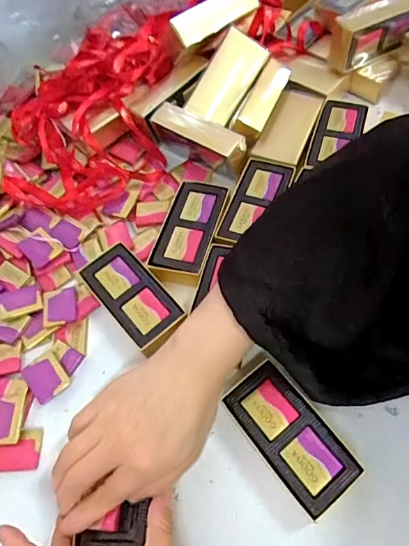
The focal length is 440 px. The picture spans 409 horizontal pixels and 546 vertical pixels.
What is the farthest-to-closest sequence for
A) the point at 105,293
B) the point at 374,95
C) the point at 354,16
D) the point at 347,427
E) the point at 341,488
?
1. the point at 374,95
2. the point at 354,16
3. the point at 105,293
4. the point at 347,427
5. the point at 341,488

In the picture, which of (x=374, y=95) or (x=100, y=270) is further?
(x=374, y=95)

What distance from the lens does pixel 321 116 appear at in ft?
1.690

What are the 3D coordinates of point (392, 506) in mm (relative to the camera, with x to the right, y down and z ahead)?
(148, 182, 338)

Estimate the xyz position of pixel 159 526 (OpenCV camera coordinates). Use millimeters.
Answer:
(-32, 181, 324)

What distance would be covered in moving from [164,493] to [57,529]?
82mm

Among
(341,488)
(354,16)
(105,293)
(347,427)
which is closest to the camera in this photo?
(341,488)

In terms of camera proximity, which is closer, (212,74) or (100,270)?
(100,270)

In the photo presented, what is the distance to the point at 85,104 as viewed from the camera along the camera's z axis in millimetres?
548

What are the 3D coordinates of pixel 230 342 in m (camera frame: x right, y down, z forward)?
(0.020, 0.051, 0.323)

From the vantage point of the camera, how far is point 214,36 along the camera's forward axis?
51.7 cm

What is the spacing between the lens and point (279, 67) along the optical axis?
0.538 meters

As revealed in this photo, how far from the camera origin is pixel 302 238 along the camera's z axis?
338 millimetres

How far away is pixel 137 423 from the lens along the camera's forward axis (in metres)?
0.321

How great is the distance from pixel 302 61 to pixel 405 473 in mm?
506

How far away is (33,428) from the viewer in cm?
40.6

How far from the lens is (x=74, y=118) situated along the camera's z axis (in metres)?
0.537

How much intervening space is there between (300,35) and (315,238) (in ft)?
1.268

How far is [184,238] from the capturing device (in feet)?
1.480

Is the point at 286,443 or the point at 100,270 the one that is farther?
the point at 100,270

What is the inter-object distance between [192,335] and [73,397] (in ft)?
0.528

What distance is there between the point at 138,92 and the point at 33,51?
0.264 m

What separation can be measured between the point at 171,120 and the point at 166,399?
1.123ft
